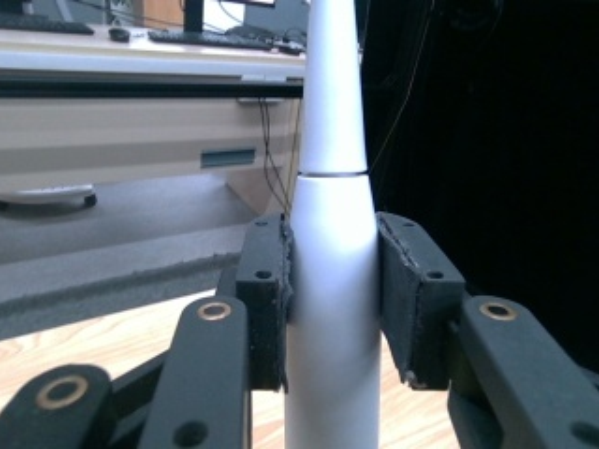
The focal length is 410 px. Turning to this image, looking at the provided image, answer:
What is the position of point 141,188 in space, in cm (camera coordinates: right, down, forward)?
(-75.5, -17.4, 191.5)

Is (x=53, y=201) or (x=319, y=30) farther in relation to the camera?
(x=53, y=201)

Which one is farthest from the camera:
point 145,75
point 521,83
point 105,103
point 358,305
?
point 105,103

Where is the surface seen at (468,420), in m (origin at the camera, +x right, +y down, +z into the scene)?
(0.028, 0.032, 0.068)

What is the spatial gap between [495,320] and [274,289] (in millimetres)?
38

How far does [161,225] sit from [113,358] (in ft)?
4.407

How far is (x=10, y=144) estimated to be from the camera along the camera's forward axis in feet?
3.571

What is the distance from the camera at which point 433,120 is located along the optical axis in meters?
1.045

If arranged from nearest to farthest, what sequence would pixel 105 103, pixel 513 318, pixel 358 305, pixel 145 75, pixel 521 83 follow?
pixel 513 318 < pixel 358 305 < pixel 521 83 < pixel 145 75 < pixel 105 103

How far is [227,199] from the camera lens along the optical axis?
1.945 meters

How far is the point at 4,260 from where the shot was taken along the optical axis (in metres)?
1.317

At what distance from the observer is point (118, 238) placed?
1.525 metres

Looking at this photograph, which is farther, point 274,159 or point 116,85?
point 274,159

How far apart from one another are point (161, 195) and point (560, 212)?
5.185 feet

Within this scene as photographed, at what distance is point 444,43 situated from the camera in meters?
0.927

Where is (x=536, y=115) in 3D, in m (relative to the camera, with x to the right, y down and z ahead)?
(0.470, -0.218, 0.816)

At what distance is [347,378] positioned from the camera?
0.313 feet

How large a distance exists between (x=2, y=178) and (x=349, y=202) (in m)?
1.338

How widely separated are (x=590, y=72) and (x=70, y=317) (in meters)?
1.352

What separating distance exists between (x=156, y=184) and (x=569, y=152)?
67.29 inches

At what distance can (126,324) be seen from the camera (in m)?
0.411

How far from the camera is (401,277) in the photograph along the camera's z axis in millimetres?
84

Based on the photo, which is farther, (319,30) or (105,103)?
(105,103)
